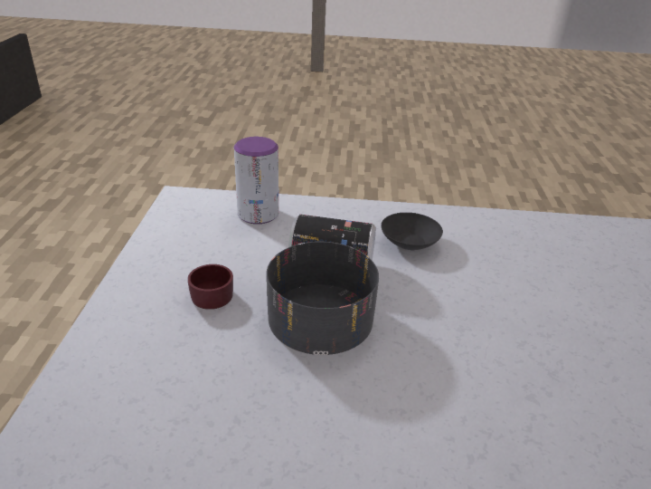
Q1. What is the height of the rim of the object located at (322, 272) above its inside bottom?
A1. 0.067 m.

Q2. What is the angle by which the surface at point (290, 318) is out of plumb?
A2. 1 deg.

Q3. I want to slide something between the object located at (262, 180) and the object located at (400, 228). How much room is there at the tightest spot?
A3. 0.167 m.

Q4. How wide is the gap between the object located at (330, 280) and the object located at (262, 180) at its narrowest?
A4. 0.166 m.

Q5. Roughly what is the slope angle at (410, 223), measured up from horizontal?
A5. 44 deg.

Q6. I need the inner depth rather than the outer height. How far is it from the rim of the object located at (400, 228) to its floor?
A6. 0.024 m.

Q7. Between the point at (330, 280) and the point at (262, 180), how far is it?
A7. 0.195 m.

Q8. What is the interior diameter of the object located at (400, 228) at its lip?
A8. 0.090 m.

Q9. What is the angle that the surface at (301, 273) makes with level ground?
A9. 89 deg.

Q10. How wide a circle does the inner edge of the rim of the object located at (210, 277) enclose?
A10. 0.050 m.

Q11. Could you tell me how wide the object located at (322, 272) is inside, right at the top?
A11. 0.130 m.

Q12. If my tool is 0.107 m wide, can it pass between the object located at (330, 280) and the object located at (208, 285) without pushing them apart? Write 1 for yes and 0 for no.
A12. 0

